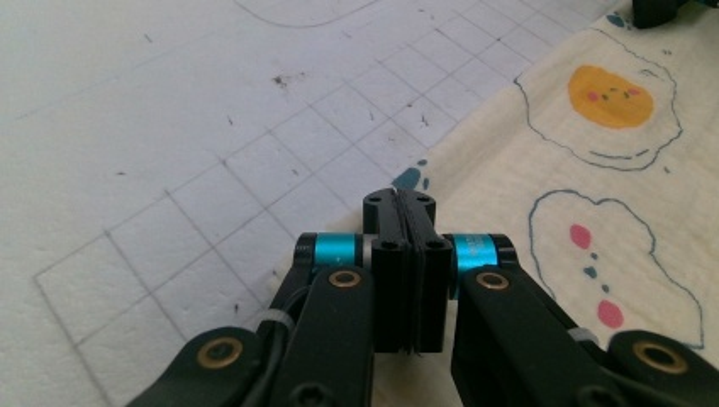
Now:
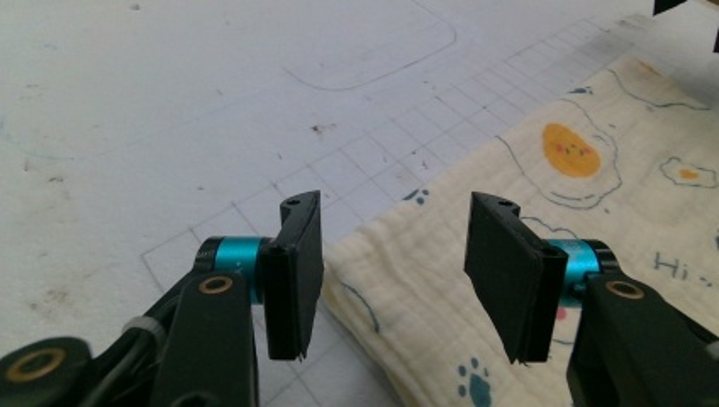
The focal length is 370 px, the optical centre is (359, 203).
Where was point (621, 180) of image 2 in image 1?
[681, 127]
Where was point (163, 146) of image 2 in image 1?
[70, 117]
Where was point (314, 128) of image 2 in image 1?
[277, 79]
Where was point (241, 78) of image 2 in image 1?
[178, 18]
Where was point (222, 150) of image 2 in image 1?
[152, 117]
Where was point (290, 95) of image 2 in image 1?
[245, 37]
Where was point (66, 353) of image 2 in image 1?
on the gripper
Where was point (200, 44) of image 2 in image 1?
out of view
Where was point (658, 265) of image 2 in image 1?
out of view
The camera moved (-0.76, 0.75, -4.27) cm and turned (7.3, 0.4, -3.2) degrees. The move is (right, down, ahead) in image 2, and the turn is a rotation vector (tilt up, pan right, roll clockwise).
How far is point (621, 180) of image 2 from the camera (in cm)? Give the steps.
Same point in image 1: (681, 127)
Lens distortion: small
With the camera's turn undone = (681, 127) rotated by (-7.3, -0.4, 3.2) degrees = (674, 193)
Shift in x = 674 − 621 = 53 px
Pixels from centre = 674 − 359 = 315 px
Depth = (focal length × move right − pixels from centre × move ahead) / shift = (370 × (-0.76) − 315 × (-4.27)) / 53 = (-281.2 − (-1345.05)) / 53 = 1063.85 / 53 = 20.1 cm
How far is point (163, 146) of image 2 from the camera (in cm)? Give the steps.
Same point in image 1: (70, 117)
Lens distortion: small
With the camera's turn undone = (70, 117) rotated by (-7.3, -0.4, 3.2) degrees = (77, 150)
Shift in x = 77 − 163 = -86 px
Pixels from centre = 77 − 359 = -282 px
Depth = (focal length × move right − pixels from centre × move ahead) / shift = (370 × (-0.76) − (-282) × (-4.27)) / (-86) = (-281.2 − 1204.14) / (-86) = -1485.34 / (-86) = 17.3 cm
